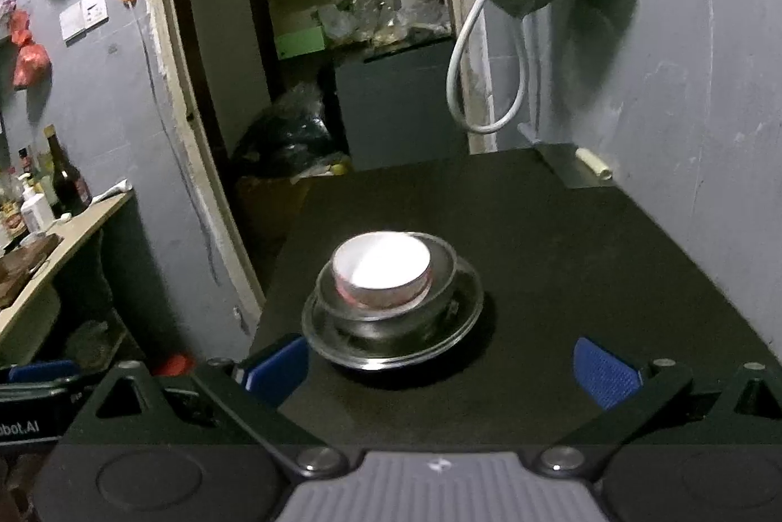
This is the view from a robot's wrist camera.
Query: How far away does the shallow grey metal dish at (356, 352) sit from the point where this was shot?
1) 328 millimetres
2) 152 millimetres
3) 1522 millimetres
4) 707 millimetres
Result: 1) 328 millimetres
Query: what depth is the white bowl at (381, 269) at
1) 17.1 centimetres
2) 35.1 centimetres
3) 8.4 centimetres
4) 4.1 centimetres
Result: 2) 35.1 centimetres
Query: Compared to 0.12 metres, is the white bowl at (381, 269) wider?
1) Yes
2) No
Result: 2) No
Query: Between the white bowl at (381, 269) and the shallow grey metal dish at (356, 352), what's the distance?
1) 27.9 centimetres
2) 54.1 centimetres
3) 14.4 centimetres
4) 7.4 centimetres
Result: 4) 7.4 centimetres
